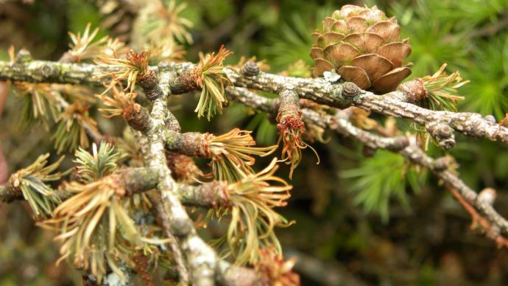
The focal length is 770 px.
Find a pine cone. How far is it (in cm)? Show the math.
Position in the image: (361, 49)
Endpoints: (314, 32), (410, 69)
Size in the image = √((410 − 314)² + (69 − 32)²) = 103 px
Physical size ≈ 2.5 cm
Depth = focal length × physical size ÷ size in the image = 770 × 2.5 ÷ 103 = 18.7 cm
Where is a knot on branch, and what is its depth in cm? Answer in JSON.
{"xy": [442, 134], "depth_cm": 17.5}
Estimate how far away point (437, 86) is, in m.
0.20
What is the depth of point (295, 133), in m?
0.17
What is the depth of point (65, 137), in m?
0.23
